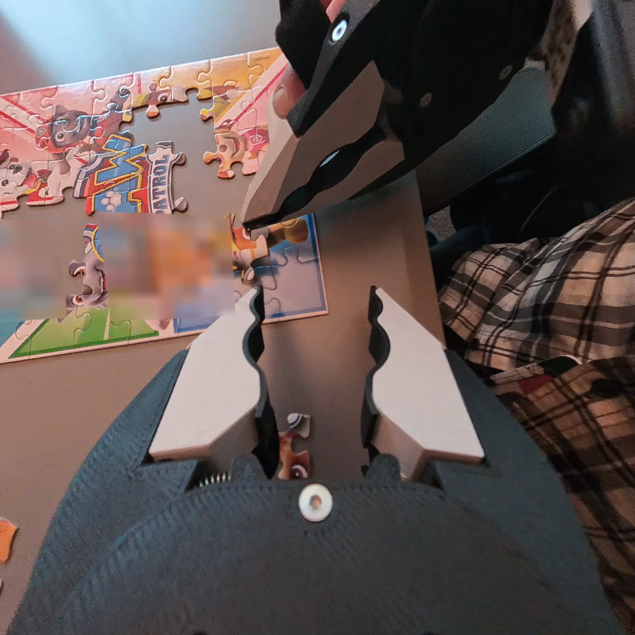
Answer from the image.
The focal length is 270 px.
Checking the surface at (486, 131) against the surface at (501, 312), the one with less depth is the surface at (501, 312).
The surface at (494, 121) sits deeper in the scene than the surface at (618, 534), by 133 mm.
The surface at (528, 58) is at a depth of 124 mm.
